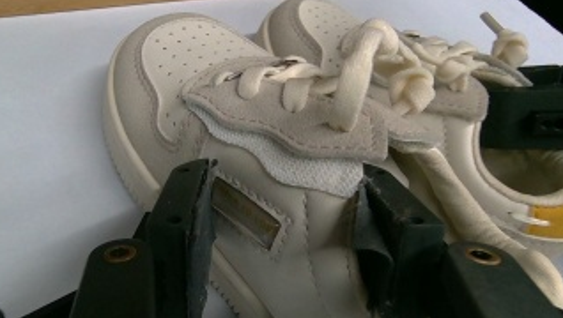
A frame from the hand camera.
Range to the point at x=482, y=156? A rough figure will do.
I'd estimate 16cm.

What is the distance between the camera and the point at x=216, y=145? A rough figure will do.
Looks like 10cm.

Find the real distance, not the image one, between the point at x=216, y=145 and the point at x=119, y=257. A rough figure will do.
It's about 4cm.

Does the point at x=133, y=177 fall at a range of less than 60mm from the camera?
nope

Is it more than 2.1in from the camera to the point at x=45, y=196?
yep

